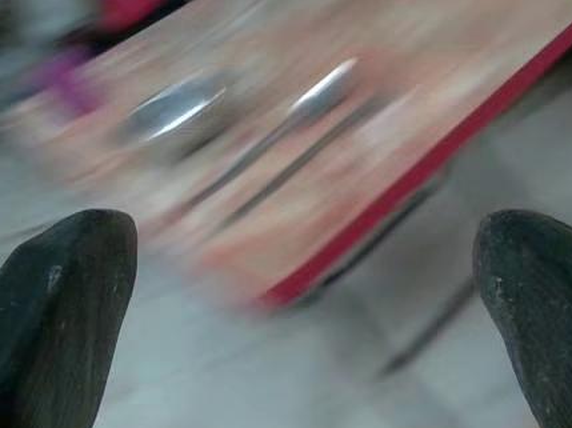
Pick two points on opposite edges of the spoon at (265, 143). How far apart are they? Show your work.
Actual size: about 18.1 cm
Endpoints: (184, 209), (350, 75)
Size in the image = sqrt((350 - 184)^2 + (209 - 75)^2) = 213 px
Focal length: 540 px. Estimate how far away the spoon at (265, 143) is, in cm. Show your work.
Depth = focal length * actual size / size in the image = 540 * 18.1 / 213 = 45.9 cm
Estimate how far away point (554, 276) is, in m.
0.074
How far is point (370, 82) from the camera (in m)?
0.466
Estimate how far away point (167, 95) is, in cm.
56.2
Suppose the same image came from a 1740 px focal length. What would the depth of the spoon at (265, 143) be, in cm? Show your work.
Depth = focal length * actual size / size in the image = 1740 * 18.1 / 213 = 147.9 cm
